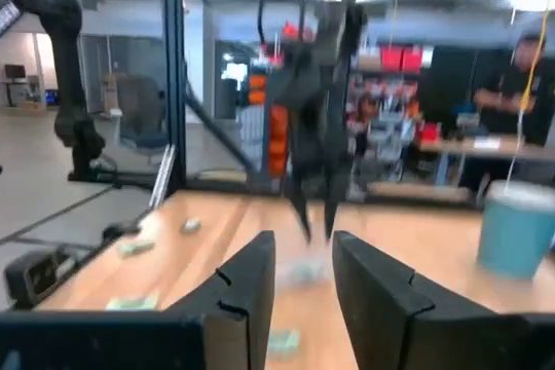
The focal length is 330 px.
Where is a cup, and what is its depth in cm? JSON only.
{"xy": [525, 214], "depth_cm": 45.8}
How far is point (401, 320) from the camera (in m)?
0.06
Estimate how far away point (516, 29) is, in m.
2.65
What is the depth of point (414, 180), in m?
2.39
